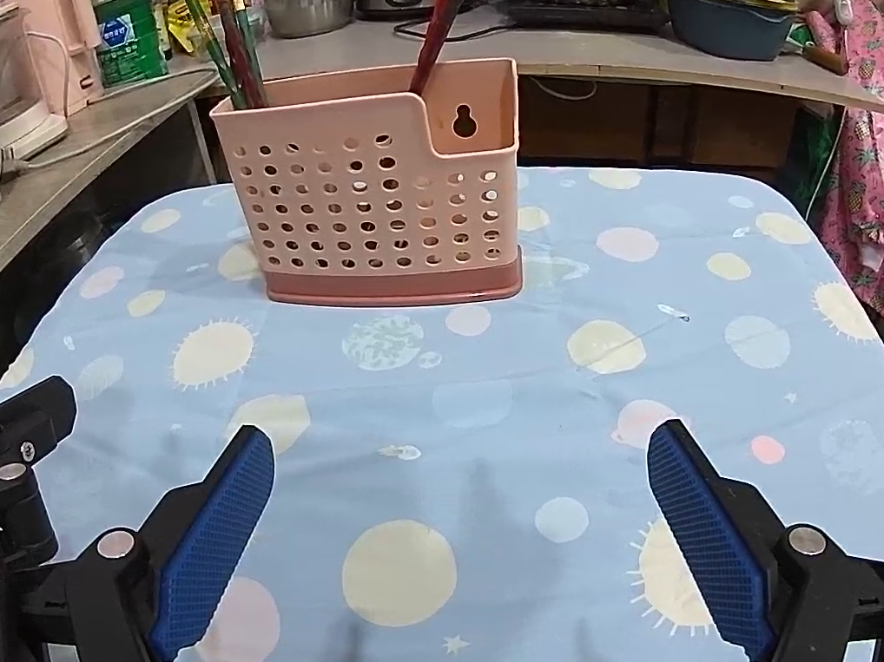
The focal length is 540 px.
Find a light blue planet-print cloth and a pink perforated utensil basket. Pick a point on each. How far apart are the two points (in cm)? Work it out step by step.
Light blue planet-print cloth: at (460, 630), depth ~ 19.8 cm
Pink perforated utensil basket: at (379, 194), depth ~ 31.9 cm
Offset across the image ~ 20.9 cm
Depth offset = 31.9 - 19.8 = 12.1 cm
Total distance = sqrt(offset across the image**2 + depth offset**2) = sqrt(20.9**2 + 12.1**2) = 24.1 cm
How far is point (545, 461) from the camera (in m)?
0.262
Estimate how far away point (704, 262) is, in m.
0.378
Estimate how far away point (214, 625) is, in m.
0.198
